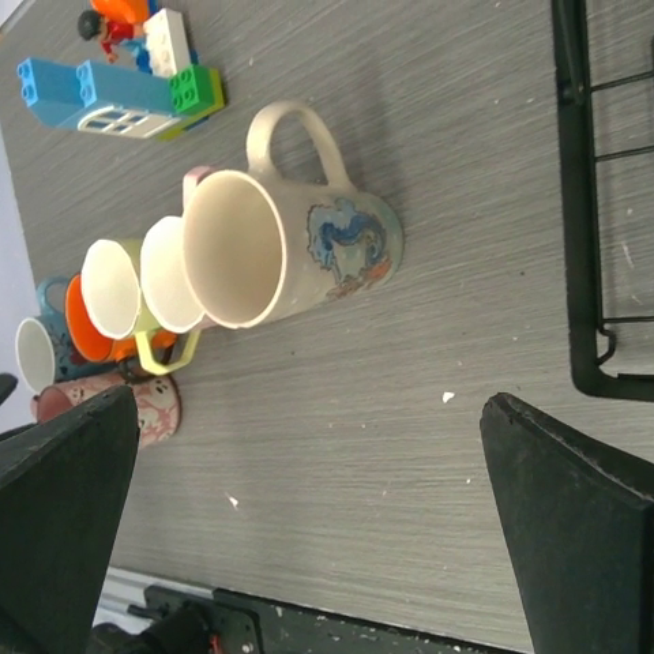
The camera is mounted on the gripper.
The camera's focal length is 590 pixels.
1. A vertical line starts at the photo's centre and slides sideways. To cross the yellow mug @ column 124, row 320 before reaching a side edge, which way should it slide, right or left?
Left
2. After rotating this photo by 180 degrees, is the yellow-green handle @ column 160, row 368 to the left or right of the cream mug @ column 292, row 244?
Right
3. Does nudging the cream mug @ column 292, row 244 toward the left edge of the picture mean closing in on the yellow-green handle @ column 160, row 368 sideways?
Yes
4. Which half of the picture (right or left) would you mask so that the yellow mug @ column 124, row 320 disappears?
Left
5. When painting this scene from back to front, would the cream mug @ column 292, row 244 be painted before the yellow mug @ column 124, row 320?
No
